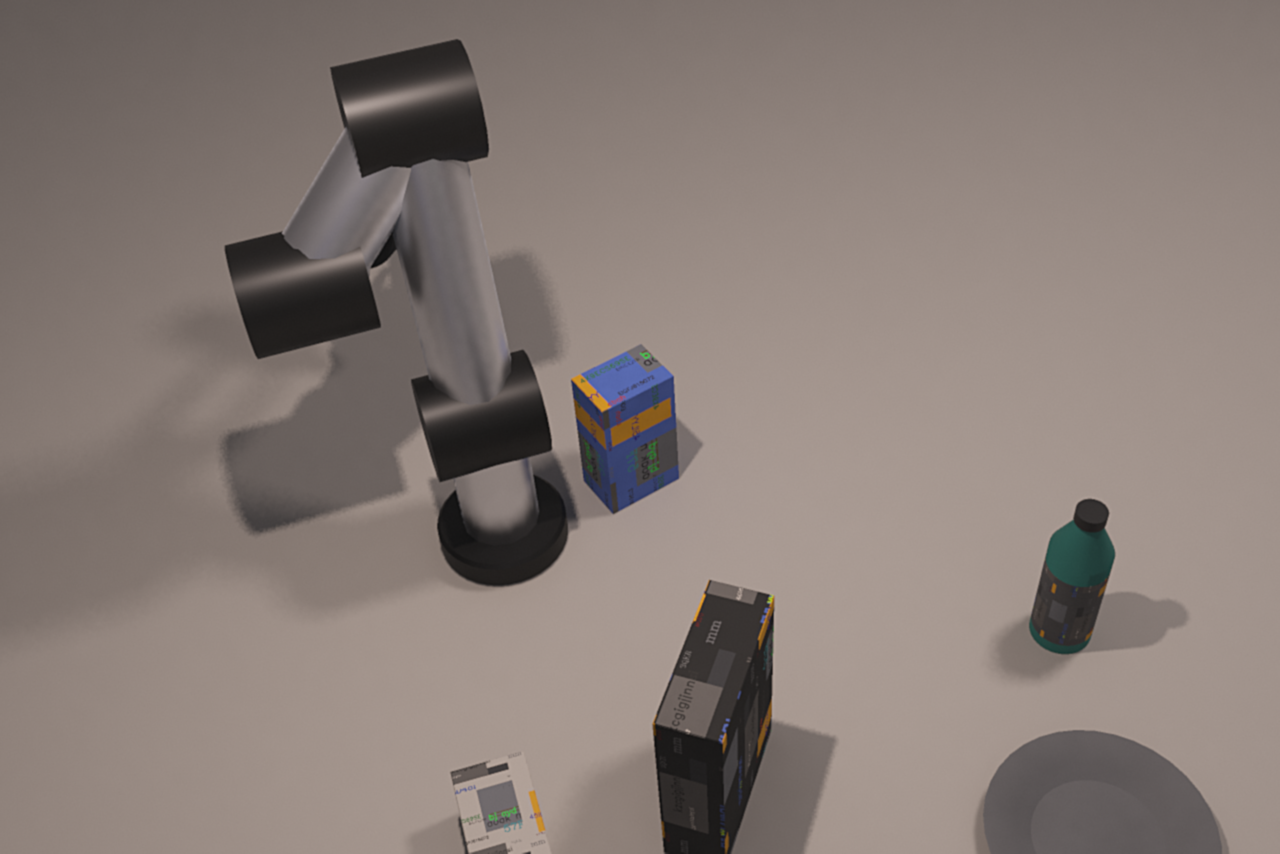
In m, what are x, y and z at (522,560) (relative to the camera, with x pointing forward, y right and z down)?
(1.477, -0.124, 0.141)

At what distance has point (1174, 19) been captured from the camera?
2.202 meters

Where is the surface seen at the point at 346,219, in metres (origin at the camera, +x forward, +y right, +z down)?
(1.239, -0.260, -0.184)

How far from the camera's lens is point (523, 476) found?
144.4 centimetres

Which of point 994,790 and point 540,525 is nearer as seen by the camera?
point 994,790

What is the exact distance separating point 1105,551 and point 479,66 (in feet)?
4.378

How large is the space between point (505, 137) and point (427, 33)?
342mm

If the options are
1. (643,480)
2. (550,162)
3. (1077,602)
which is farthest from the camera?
(550,162)

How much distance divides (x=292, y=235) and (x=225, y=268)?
0.694 metres

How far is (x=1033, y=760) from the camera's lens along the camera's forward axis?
130.3cm

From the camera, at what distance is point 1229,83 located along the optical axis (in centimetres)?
207.2

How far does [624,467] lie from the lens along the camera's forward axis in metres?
1.517

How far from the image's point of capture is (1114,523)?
151.0 cm

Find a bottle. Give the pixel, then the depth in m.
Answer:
(1073, 580), 1.316 m

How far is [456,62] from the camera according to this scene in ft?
3.996

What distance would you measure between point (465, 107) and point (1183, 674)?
875 millimetres

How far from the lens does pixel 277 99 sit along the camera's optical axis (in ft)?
7.164
